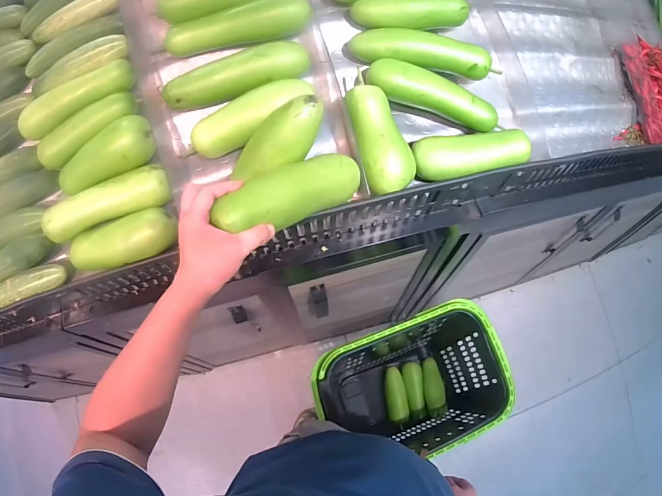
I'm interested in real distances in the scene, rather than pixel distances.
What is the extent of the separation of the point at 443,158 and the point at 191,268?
0.41 metres

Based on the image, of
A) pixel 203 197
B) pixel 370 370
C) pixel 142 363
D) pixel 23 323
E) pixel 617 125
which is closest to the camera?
pixel 142 363

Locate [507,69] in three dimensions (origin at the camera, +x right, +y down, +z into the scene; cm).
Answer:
(33.6, -34.0, 61.5)

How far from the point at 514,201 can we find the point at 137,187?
0.67 m

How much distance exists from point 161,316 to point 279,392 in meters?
1.14

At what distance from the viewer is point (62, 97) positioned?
0.50m

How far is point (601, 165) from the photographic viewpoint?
2.211ft

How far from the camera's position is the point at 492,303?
1503 millimetres

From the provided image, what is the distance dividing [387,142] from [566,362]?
1.48m

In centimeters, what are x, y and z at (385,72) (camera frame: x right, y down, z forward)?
(8.9, -27.3, 55.0)

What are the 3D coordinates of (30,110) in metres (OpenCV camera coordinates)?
(-0.506, -0.262, 0.488)

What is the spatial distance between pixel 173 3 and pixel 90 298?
534mm

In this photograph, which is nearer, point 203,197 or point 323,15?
point 203,197

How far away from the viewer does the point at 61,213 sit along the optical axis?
1.614 feet

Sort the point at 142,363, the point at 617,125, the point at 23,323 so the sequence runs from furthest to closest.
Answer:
the point at 617,125, the point at 23,323, the point at 142,363

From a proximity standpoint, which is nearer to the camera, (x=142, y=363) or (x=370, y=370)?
(x=142, y=363)

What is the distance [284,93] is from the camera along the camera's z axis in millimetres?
526

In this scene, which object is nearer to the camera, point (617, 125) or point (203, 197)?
point (203, 197)

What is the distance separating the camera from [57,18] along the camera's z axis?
47.6 centimetres

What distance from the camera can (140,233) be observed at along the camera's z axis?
19.72 inches

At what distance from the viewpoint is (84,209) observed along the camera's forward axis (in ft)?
1.62

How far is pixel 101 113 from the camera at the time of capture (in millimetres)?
504

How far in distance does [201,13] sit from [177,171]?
0.873 ft
